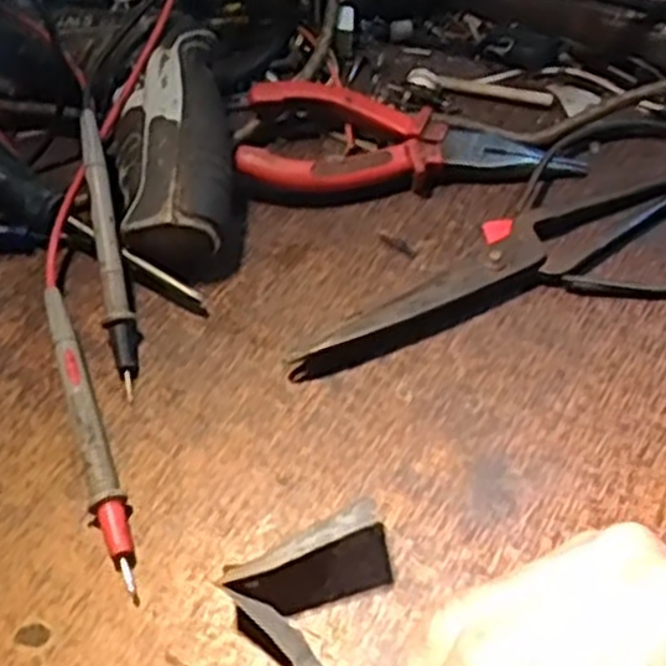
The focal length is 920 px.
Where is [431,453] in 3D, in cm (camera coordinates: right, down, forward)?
(3.5, 4.2, 33.3)

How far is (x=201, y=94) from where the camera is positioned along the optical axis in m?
0.390

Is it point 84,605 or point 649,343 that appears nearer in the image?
point 84,605

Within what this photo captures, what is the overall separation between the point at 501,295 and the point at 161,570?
163 millimetres

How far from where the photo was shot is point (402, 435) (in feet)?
1.108

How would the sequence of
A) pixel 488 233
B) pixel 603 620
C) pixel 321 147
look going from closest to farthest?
pixel 603 620 → pixel 488 233 → pixel 321 147

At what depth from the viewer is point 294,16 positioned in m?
0.466

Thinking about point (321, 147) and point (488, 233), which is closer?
point (488, 233)

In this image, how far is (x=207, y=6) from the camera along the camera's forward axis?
0.479 meters

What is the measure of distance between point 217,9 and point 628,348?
279 millimetres

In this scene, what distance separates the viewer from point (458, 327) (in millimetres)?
361

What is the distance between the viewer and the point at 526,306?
1.204 ft

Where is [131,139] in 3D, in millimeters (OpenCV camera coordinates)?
(-84, -81, 377)

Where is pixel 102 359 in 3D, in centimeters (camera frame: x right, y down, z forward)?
(-8.9, 1.0, 36.0)

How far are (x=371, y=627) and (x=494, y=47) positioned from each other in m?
0.280

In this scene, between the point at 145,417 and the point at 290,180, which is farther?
the point at 290,180

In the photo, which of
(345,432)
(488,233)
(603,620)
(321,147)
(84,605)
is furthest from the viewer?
(321,147)

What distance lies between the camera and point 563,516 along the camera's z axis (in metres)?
0.318

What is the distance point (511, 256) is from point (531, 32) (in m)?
0.141

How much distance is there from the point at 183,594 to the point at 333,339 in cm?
10.1

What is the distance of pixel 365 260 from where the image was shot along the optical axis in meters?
0.384

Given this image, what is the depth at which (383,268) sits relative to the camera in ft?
1.251

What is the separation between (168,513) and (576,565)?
0.144 meters
